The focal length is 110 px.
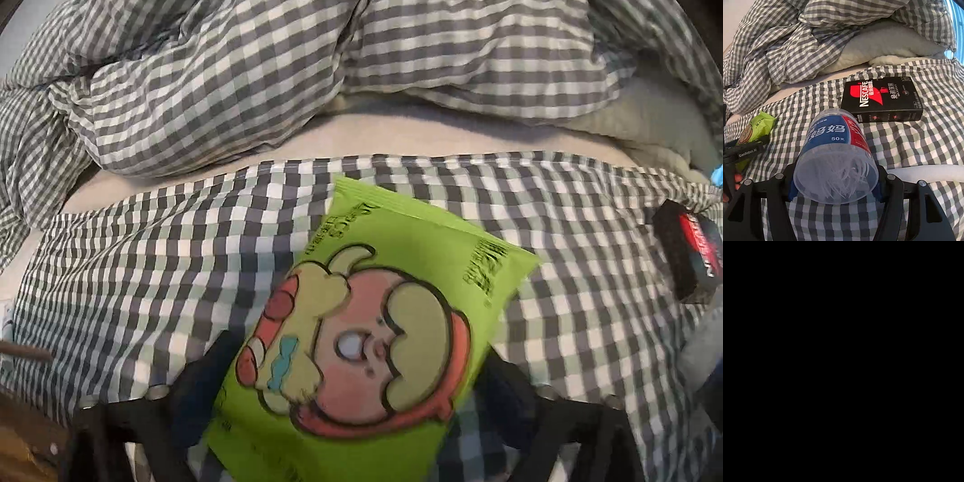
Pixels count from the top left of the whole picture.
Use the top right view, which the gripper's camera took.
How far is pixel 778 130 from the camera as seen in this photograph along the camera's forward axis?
0.210 m

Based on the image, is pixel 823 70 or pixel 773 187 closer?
pixel 773 187

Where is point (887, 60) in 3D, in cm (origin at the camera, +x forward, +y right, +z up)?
(21.6, 10.0, 13.2)

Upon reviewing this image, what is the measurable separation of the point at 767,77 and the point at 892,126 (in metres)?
0.380

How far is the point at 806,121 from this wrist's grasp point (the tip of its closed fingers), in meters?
0.105

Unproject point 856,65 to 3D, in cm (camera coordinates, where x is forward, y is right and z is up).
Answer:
(29.4, 3.9, 15.3)

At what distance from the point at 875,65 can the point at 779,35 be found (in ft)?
0.914

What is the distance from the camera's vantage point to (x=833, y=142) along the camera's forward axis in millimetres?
73

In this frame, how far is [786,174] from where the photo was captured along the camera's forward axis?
7.6 cm

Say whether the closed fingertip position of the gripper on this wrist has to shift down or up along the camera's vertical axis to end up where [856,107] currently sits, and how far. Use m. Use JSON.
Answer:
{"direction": "up", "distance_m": 0.059}

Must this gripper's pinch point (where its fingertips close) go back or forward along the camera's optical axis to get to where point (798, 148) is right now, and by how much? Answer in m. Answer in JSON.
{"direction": "forward", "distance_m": 0.037}

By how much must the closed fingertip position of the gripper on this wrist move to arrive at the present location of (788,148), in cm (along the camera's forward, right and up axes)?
(4.5, -8.4, -0.5)

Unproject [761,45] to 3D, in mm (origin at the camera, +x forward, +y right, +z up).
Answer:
(212, -229, 223)

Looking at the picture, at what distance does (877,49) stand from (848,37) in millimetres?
75

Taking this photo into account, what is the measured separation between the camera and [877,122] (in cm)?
16.1

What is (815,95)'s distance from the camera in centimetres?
23.9

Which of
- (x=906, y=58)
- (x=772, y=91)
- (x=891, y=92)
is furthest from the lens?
(x=772, y=91)

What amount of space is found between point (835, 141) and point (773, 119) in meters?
0.211

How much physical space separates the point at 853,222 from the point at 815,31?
1.145 feet

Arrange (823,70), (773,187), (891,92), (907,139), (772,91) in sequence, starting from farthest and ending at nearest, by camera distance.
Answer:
(772,91) → (823,70) → (891,92) → (907,139) → (773,187)

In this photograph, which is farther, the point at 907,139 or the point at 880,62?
the point at 880,62

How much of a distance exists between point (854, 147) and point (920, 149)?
0.102 m

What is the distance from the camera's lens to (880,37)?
0.659 feet

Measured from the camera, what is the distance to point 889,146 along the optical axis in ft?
0.439

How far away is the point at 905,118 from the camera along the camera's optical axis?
0.474ft

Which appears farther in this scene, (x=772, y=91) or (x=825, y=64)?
(x=772, y=91)

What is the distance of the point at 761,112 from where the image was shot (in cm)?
23.3
